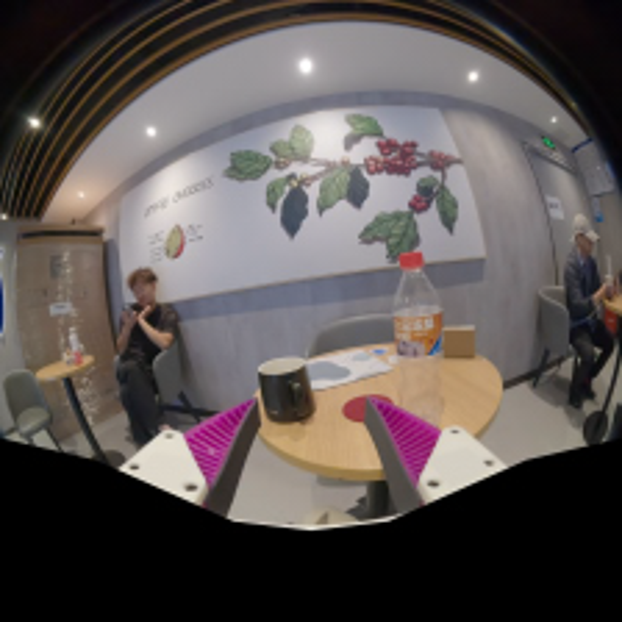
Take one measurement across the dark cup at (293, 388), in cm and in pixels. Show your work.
Real span ≈ 8.5 cm
Endpoints: (263, 394), (310, 386)
Apparent span = √((310 − 263)² + (394 − 386)²) = 48 px
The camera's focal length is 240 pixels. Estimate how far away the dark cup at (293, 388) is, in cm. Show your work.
Distance from the camera = focal length × real span ÷ apparent span = 240 × 8.5 ÷ 48 = 42.5 cm
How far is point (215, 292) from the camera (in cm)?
167.3
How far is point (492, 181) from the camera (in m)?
1.236
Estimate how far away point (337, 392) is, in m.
0.504
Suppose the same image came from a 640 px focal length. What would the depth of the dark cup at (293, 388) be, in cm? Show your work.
Distance from the camera = focal length × real span ÷ apparent span = 640 × 8.5 ÷ 48 = 113.3 cm
